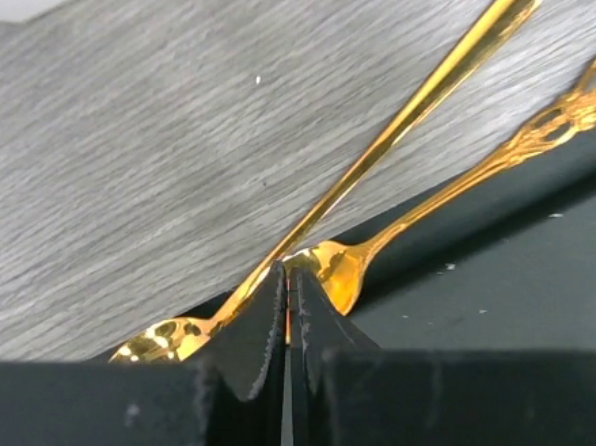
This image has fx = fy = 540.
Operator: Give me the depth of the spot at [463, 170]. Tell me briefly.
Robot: Around 17.1 cm.
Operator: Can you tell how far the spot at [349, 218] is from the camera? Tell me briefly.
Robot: Close to 17.9 cm.
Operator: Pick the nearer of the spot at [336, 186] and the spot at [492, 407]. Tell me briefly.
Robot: The spot at [492, 407] is in front.
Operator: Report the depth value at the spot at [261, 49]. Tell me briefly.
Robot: I'd estimate 16.9 cm.
